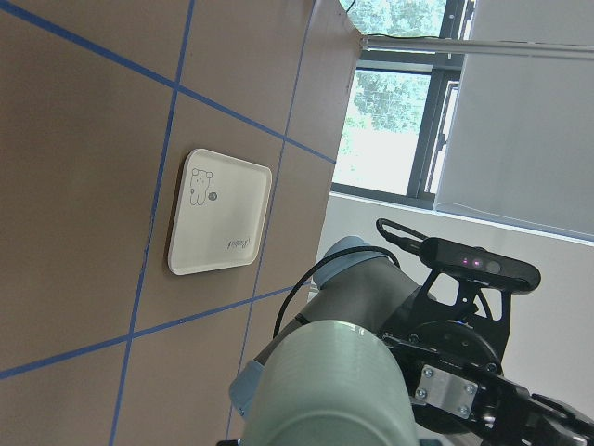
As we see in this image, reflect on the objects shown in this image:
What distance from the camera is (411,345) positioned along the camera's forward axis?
0.889 feet

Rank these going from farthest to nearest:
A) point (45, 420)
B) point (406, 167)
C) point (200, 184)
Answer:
1. point (406, 167)
2. point (200, 184)
3. point (45, 420)

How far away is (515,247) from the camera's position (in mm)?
2003

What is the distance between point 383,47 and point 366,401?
130.5 centimetres

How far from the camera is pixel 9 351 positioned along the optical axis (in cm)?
50.3

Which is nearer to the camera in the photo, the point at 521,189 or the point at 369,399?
the point at 369,399

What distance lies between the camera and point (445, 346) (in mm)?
304

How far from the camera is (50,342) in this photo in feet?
1.810

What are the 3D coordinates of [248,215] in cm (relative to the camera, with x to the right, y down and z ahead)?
(-10.6, -2.1, 93.7)

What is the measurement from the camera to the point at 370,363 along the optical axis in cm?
16.5

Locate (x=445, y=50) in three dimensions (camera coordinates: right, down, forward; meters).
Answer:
(0.421, -0.492, 1.217)

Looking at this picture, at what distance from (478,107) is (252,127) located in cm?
165.8

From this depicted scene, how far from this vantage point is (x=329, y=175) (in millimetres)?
1340

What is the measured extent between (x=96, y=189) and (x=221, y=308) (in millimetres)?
435

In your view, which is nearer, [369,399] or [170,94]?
[369,399]

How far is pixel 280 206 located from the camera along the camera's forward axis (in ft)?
3.527

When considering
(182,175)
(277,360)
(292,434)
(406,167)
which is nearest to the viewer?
(292,434)

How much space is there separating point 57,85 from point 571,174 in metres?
2.140

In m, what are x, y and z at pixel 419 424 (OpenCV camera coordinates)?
(0.084, 0.138, 0.297)

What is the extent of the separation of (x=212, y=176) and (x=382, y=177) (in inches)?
75.64

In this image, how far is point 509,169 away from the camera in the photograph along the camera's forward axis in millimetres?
2090

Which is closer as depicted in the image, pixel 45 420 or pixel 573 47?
pixel 45 420

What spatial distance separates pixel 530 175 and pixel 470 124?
377 mm
